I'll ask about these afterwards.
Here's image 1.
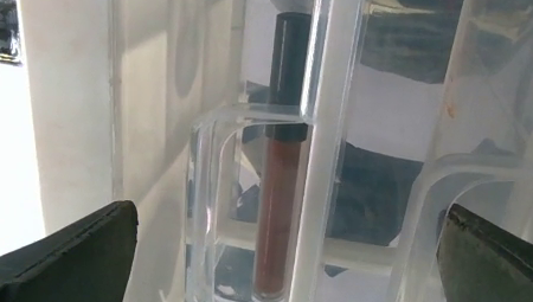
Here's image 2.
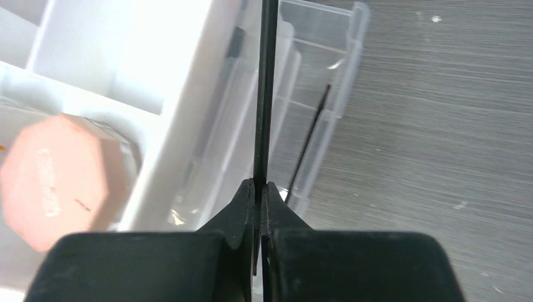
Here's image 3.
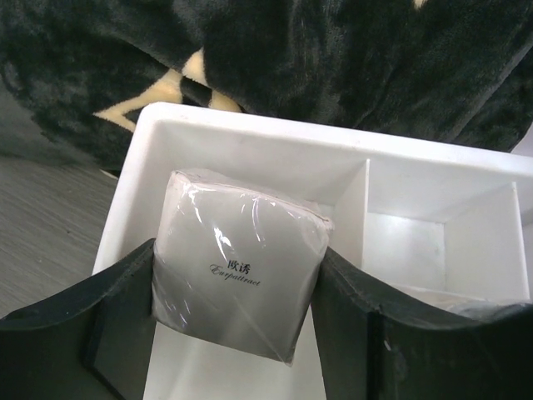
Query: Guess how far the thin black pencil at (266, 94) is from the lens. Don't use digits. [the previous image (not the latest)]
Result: Twelve centimetres.
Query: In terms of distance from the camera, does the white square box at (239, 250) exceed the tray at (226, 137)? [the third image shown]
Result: No.
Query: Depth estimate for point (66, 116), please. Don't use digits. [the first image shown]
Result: Eighteen centimetres.
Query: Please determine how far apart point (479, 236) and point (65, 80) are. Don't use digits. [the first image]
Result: Thirteen centimetres.
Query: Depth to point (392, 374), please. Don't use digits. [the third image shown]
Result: Seven centimetres.
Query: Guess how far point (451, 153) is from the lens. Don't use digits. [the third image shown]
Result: Fifteen centimetres.
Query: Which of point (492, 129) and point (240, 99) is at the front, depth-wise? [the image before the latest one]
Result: Point (240, 99).
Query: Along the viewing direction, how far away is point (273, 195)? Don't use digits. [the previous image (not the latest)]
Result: Twelve centimetres.
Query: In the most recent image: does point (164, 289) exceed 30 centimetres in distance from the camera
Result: No.
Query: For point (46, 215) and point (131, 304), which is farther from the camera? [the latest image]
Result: Point (46, 215).
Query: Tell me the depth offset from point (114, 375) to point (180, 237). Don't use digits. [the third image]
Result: Three centimetres.
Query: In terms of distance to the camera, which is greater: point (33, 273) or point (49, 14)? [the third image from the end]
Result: Point (49, 14).
